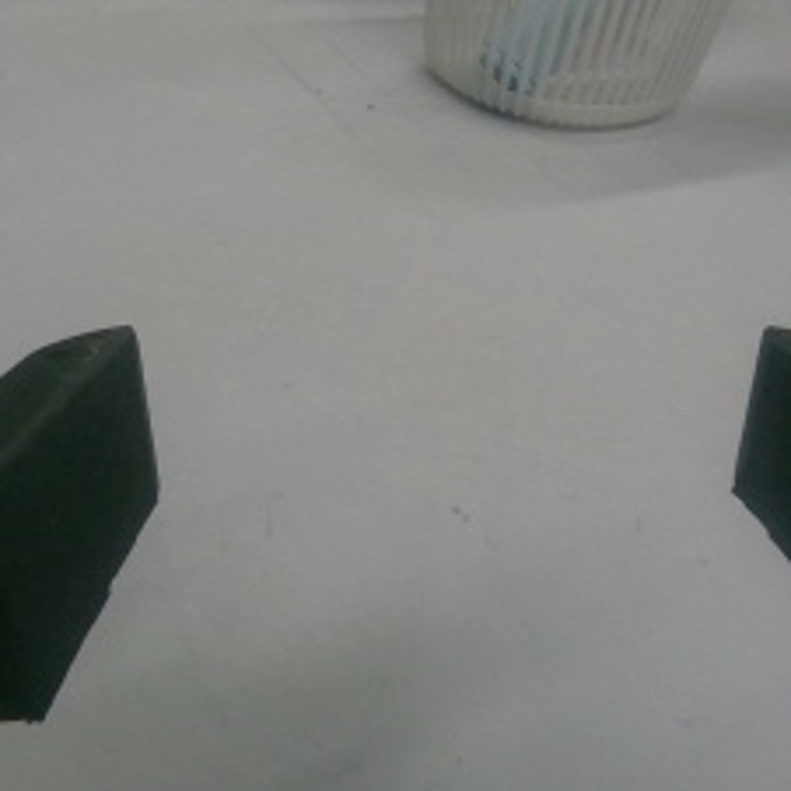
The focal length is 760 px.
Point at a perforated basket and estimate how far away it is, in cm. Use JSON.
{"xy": [565, 61], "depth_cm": 29.4}
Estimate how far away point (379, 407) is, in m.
0.191
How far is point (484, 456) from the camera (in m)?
0.185
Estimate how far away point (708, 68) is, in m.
0.401
